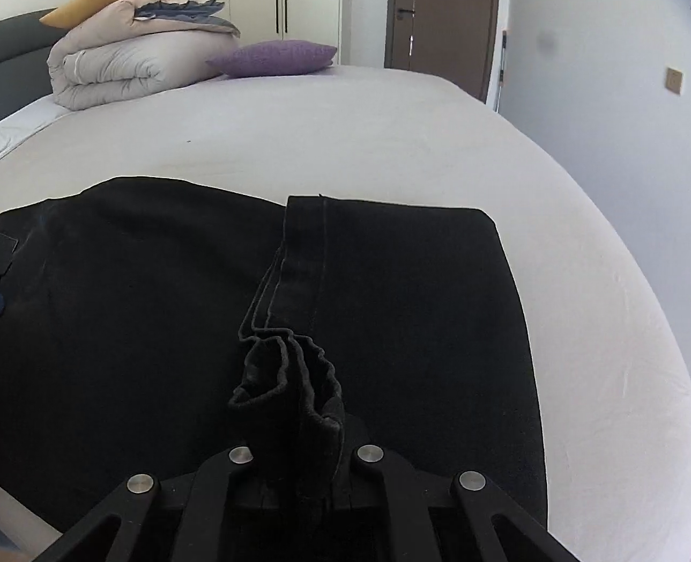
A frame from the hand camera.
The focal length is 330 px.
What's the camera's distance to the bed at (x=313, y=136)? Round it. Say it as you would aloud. Forty-two centimetres.
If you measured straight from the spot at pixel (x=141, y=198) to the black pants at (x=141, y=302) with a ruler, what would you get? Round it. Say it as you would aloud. Ten centimetres.
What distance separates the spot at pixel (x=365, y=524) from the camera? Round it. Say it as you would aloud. Six centimetres.
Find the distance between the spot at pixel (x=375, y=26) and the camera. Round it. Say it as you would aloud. Two hundred thirty-seven centimetres.
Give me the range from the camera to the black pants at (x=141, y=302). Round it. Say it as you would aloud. Seventeen centimetres.
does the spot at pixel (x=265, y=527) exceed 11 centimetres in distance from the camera No.
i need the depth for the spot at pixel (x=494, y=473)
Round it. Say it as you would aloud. Eleven centimetres.
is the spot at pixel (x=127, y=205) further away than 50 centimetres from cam No.
